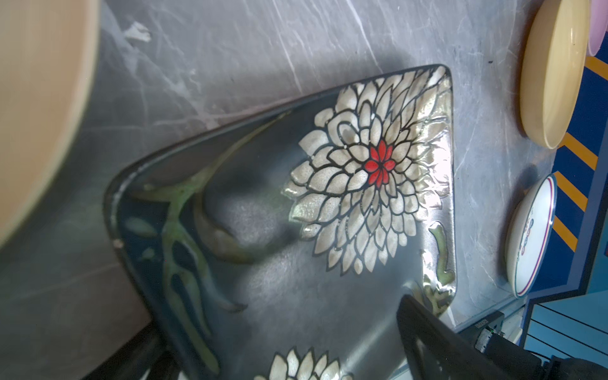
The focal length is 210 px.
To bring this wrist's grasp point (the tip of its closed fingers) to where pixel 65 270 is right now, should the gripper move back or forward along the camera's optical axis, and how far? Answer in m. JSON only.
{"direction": "back", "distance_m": 0.018}

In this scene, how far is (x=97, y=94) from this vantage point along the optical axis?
0.241 feet

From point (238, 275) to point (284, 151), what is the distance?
0.191 ft

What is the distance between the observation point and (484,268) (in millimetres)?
315

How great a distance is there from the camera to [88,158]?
75 millimetres

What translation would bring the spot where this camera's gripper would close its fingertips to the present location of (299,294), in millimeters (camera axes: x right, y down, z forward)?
(3, 9, 31)

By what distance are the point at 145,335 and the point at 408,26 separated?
21.6cm

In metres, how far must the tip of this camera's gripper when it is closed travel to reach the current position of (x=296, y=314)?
0.037

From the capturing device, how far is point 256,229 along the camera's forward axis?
4.05 inches

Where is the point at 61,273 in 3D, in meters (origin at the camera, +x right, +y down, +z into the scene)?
(-0.083, 0.029, 0.076)

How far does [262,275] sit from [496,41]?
1.048 ft

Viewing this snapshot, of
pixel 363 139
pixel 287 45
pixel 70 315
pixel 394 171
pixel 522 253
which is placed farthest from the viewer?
pixel 522 253

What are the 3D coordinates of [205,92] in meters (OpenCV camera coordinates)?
(-0.039, -0.037, 0.091)

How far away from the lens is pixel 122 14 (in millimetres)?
74

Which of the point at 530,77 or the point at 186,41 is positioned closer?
the point at 186,41

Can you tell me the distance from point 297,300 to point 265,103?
0.340 ft

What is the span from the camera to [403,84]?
12.2 cm

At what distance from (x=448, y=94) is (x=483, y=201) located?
0.208m

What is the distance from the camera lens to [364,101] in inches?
4.43

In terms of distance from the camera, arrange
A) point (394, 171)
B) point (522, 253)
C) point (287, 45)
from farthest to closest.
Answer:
point (522, 253)
point (394, 171)
point (287, 45)

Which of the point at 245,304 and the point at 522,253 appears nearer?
the point at 245,304

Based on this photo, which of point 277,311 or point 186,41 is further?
point 277,311

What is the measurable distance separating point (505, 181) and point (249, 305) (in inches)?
15.14

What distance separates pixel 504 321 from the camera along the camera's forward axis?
424 mm

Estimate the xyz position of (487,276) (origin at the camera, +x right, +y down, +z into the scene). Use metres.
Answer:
(0.294, 0.130, 0.327)

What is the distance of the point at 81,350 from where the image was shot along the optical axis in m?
0.082

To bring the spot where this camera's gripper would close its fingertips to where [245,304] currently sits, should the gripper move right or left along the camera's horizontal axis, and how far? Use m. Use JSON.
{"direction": "left", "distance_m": 0.024}
